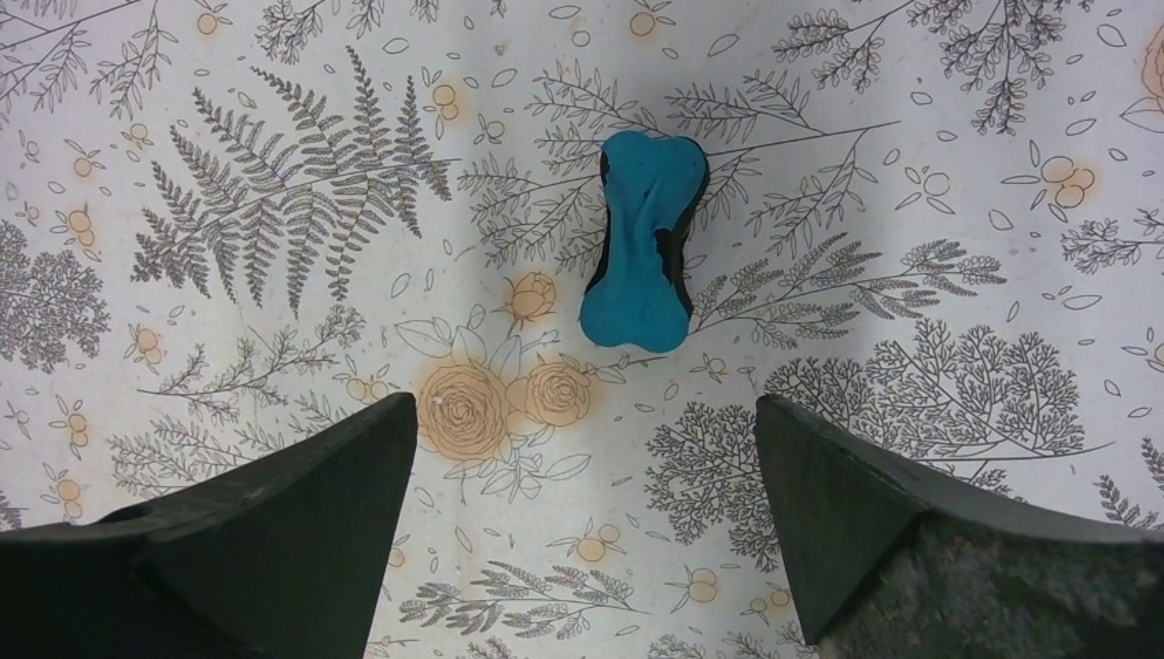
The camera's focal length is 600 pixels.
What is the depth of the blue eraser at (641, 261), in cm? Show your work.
True span ≈ 6.9 cm
Edges: (631, 343), (658, 137)
Apparent span = √((658 - 631)² + (343 - 137)²) = 208 px
Distance from the camera = focal length · true span / apparent span = 600 · 6.9 / 208 = 19.9 cm
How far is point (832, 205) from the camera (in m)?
0.208
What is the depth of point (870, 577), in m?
0.088
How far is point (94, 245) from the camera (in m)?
0.264
